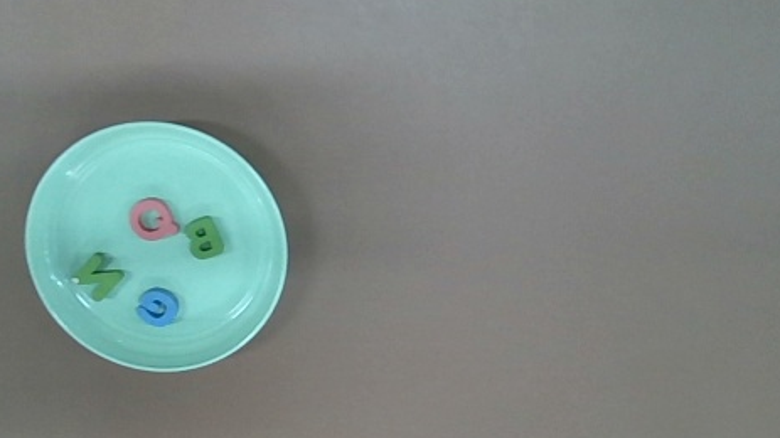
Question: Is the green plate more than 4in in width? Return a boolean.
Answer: True

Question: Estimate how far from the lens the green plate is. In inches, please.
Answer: 20.2

